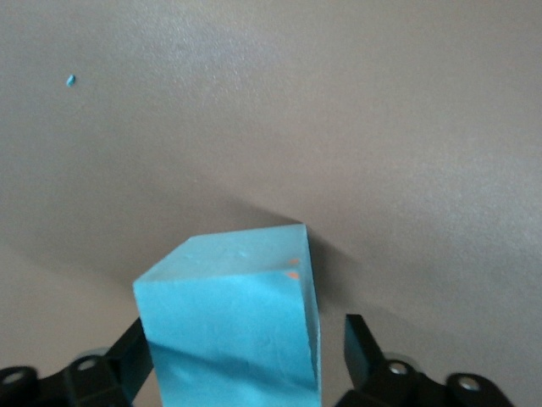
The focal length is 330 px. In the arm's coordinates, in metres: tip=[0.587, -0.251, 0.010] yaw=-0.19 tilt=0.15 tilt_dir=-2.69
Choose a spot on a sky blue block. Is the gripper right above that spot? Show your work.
Sky blue block: at (229, 311)
Going straight down, the gripper lands at: (253, 331)
Error right in the picture: about 0.001 m
Error up in the picture: about 0.034 m
Picture right, in the arm's axes = (cos(yaw), sin(yaw)) = (cos(-0.19), sin(-0.19)) = (0.982, -0.189)
Picture up, in the arm's axes = (-sin(yaw), cos(yaw)) = (0.189, 0.982)
Move = error right * picture right + error up * picture up = 0.001 * (0.982, -0.189) + 0.034 * (0.189, 0.982) = (0.007, 0.033) m
Goal = tip + move = (0.587, -0.251) + (0.007, 0.033) = (0.594, -0.218) m
Length of the move = sqrt(0.007^2 + 0.033^2) = 0.034 m
Lined up (within 0.02 m)? 0.034 >= 0.02, so no
